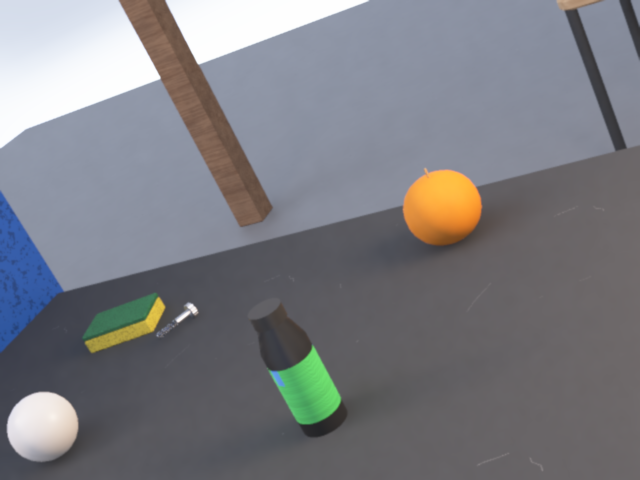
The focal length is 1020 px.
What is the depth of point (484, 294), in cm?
95.1
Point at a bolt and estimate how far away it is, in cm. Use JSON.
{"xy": [178, 320], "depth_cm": 118.8}
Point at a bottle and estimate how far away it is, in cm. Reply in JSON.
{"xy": [297, 370], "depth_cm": 83.8}
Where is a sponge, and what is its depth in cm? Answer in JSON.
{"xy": [124, 323], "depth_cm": 121.9}
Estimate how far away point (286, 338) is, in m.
0.832
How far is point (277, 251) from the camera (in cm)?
127.1
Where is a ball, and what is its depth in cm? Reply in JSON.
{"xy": [42, 427], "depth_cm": 100.6}
